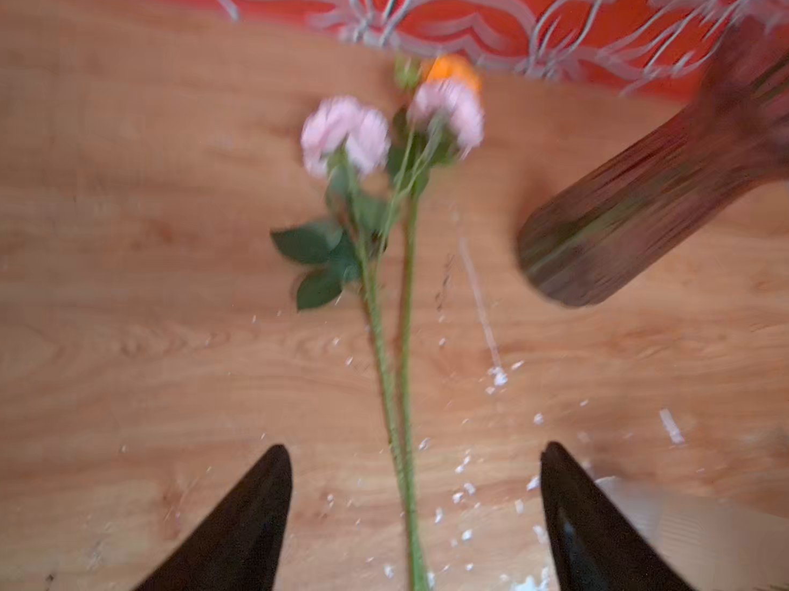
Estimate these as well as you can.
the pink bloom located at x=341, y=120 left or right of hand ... left
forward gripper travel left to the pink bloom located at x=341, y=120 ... 275 mm
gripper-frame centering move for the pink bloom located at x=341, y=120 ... left by 59 mm and up by 44 mm
